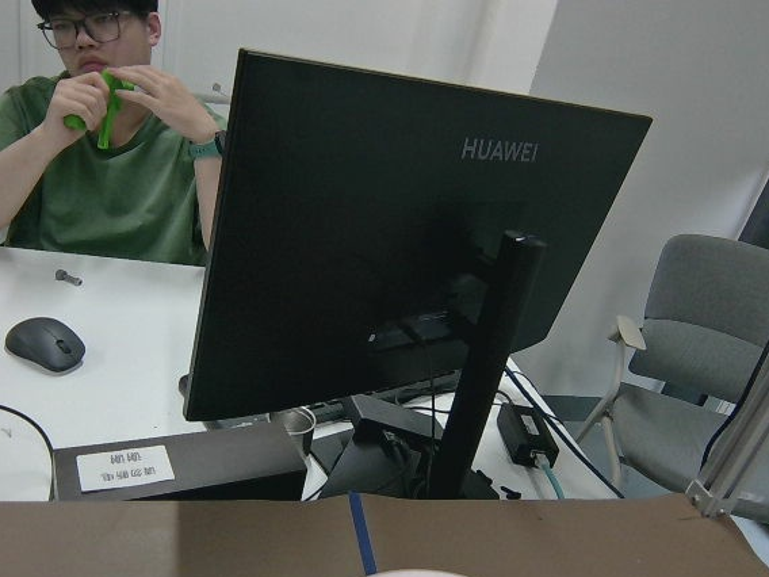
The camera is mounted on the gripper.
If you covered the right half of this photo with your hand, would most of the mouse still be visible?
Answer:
yes
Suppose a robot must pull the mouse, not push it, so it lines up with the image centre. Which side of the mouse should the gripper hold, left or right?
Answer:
right
